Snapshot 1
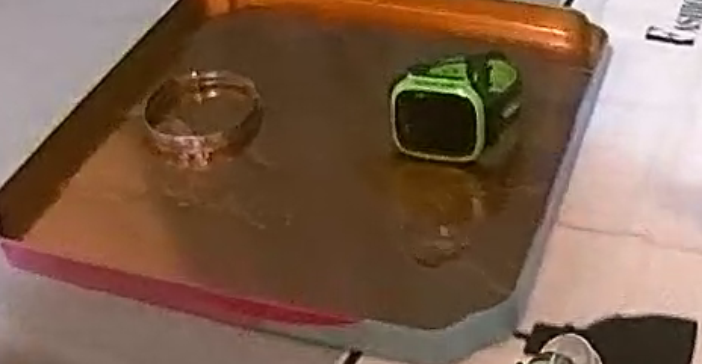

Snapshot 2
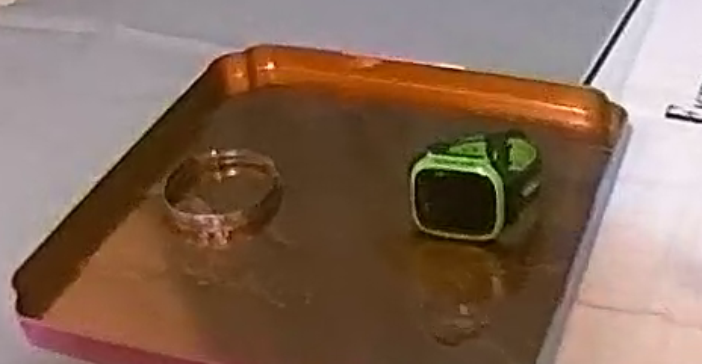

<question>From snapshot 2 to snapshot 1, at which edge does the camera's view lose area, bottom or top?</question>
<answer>Top</answer>
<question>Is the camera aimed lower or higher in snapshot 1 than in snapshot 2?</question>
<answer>Lower</answer>
